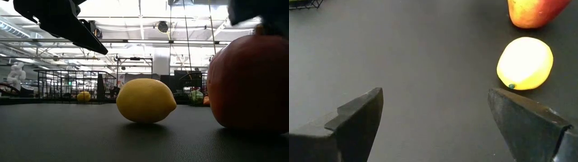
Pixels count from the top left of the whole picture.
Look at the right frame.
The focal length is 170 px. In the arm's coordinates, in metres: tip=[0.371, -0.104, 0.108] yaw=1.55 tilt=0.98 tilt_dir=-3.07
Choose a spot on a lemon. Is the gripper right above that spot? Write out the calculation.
Lemon: pixel (525, 63)
Going straight down, the gripper lands at: (442, 140)
Error right in the image ~ 0.096 m
Error up in the image ~ 0.064 m
Image right, in the arm's axes = (cos(yaw), sin(yaw)) = (cos(1.55), sin(1.55)) = (0.021, 1.000)
Image up, in the arm's axes = (-sin(yaw), cos(yaw)) = (-1.000, 0.021)
Move = error right * image right + error up * image up = 0.096 * (0.021, 1.000) + 0.064 * (-1.000, 0.021) = (-0.062, 0.097) m
New position = tip + move = (0.371, -0.104) + (-0.062, 0.097) = (0.309, -0.007) m
Distance to move = sqrt((-0.062)**2 + 0.097**2) = 0.115 m
Lined up (within 0.02 m)? 0.115 >= 0.02, so no
